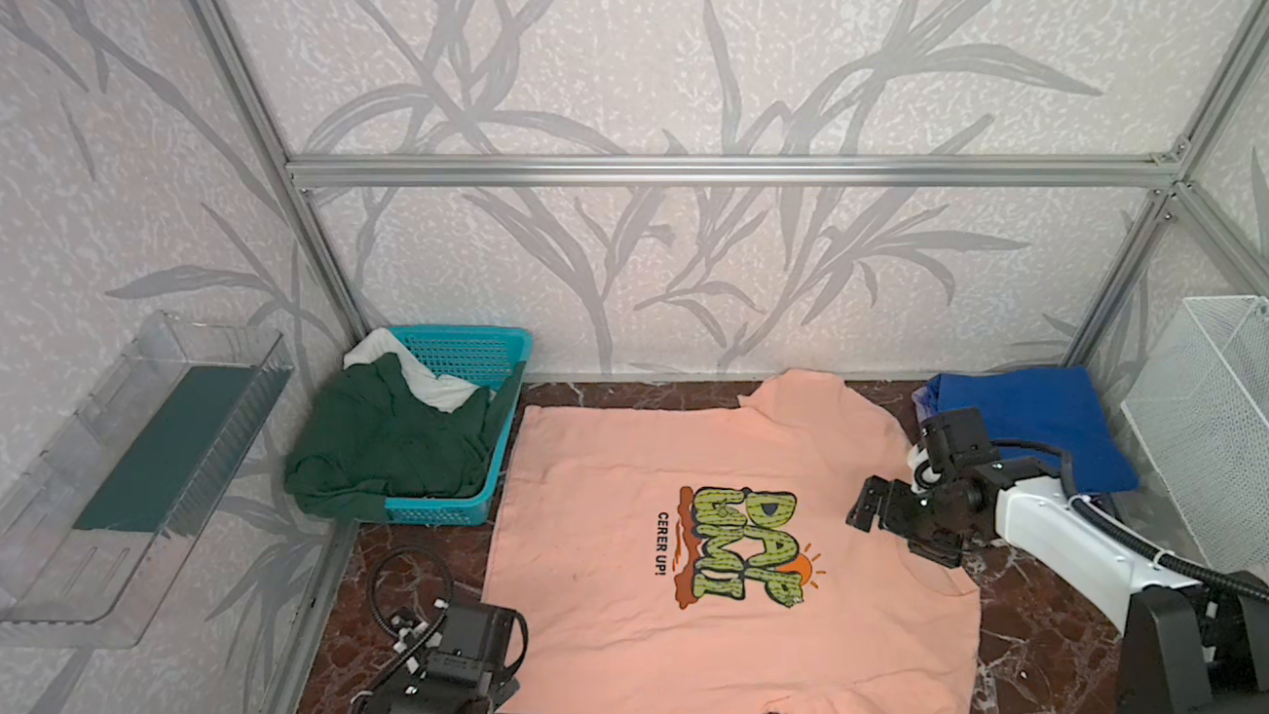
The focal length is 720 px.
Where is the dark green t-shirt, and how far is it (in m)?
(360, 440), 1.058 m
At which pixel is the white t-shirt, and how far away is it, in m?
(446, 393), 1.210 m
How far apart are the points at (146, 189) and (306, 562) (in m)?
0.533
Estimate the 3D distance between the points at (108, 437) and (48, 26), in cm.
37.1
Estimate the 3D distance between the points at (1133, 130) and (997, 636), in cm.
69.5
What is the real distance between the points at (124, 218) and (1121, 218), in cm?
125.3
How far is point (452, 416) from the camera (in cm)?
115.9
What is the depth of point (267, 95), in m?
0.895
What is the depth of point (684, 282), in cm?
114.7
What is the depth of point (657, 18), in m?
0.848
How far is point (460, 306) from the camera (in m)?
1.168
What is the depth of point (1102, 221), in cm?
105.9
